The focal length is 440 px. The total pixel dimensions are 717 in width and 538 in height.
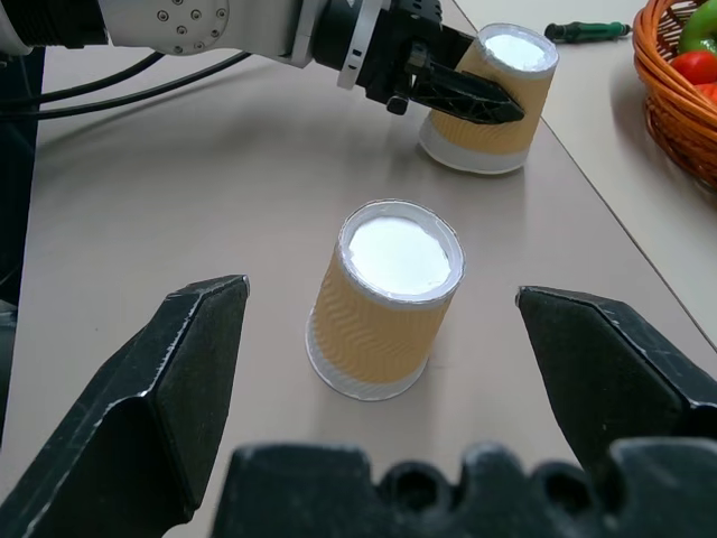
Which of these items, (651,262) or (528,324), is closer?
(528,324)

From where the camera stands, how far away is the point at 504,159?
31.4 cm

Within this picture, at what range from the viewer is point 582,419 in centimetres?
7.9

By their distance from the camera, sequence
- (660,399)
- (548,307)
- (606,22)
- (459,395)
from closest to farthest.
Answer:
(660,399), (548,307), (459,395), (606,22)

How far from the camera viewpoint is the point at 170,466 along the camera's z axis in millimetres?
63

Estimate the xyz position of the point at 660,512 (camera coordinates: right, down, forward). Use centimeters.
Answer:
(3.3, 2.6, 4.7)

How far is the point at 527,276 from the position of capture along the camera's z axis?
11.05 inches

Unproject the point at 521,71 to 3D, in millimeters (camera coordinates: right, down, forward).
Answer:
(102, -119, 265)

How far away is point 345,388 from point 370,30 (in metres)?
0.20

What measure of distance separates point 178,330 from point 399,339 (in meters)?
0.13

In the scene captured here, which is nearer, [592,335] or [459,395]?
[592,335]

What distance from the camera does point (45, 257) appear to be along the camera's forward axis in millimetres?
239

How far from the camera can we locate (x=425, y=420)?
0.721 ft

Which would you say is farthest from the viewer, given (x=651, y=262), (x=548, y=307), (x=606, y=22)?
(x=606, y=22)

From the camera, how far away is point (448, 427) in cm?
21.9

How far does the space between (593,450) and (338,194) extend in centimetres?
24.0

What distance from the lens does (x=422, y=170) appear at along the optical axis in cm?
32.1

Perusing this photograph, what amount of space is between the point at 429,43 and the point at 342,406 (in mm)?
213

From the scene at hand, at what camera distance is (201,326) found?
7.2 centimetres

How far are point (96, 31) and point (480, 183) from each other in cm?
25.6

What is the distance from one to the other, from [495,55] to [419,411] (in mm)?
213

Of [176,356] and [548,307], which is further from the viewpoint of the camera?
[548,307]

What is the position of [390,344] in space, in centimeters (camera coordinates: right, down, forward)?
(1.6, 3.2, 18.9)
